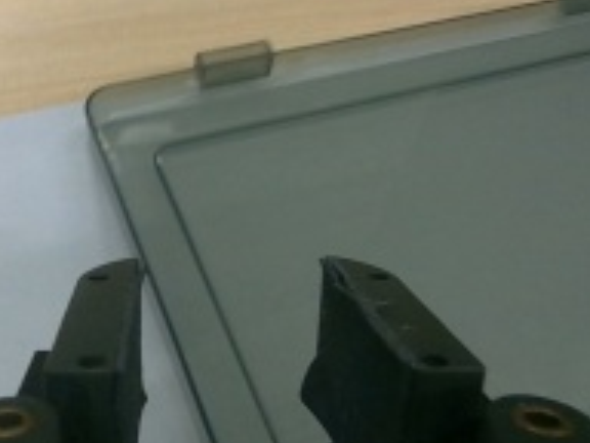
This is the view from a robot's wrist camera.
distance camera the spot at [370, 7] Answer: 9.4 in
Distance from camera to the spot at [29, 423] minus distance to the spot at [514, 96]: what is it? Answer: -5.5 in
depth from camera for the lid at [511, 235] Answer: 7.2 in
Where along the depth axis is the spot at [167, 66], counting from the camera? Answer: 8.1 in
